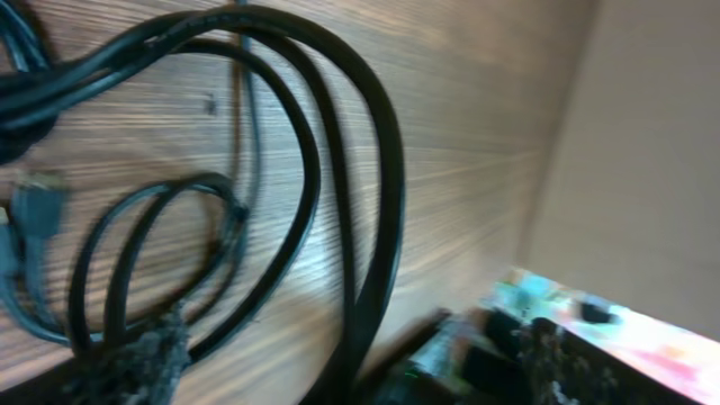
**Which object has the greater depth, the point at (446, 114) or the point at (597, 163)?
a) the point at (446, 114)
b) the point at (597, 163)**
b

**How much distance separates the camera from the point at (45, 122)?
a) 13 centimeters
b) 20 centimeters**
a

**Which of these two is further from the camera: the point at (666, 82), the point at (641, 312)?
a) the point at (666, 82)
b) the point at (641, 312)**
b

